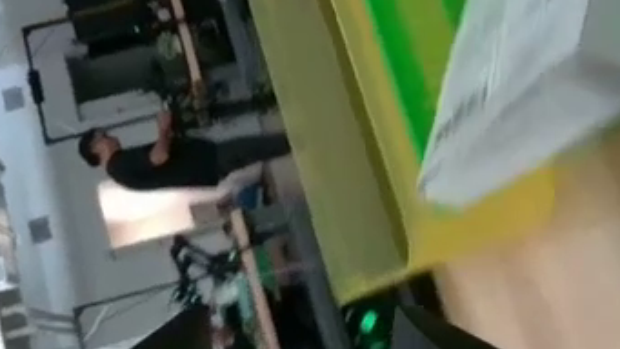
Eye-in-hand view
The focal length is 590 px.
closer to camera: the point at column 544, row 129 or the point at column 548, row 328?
point at column 544, row 129
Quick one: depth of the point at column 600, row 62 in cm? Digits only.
10.4
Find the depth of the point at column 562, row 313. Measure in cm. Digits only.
26.5
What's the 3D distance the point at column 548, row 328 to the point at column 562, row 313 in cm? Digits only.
1.8
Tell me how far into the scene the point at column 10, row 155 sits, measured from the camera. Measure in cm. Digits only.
378.1
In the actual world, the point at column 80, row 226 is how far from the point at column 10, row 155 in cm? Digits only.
67.2
